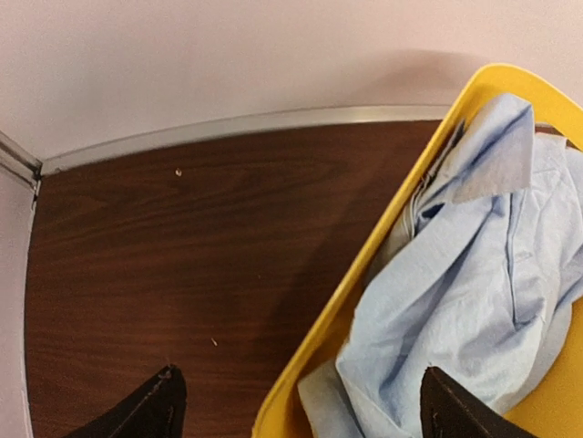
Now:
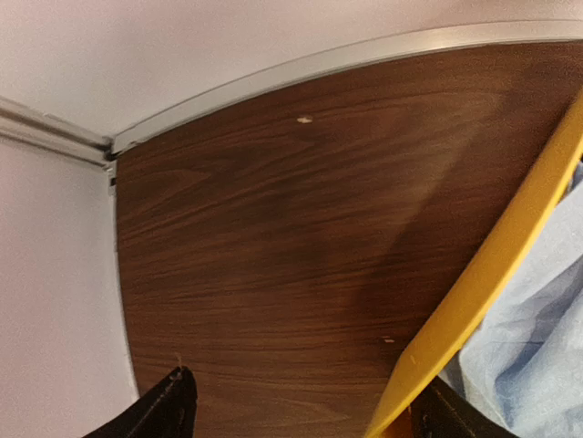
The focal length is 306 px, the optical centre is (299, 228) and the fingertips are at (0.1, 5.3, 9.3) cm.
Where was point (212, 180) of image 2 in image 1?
[109, 209]
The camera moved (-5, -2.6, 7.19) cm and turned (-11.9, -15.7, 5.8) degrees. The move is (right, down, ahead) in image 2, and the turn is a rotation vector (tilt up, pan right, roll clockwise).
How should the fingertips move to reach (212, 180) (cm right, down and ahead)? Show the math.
In image 1: (109, 209)
Lens distortion: too large to triangulate
Estimated depth: about 22.9 cm
Right of the camera: about -6.7 cm
Down from the camera: about -3.7 cm
Offset = (right, down, depth) - fingertips = (-6.7, -3.7, 22.9) - (0.1, 5.3, 9.3) = (-6.8, -9.0, 13.6) cm
Is that point where the fingertips would close? no
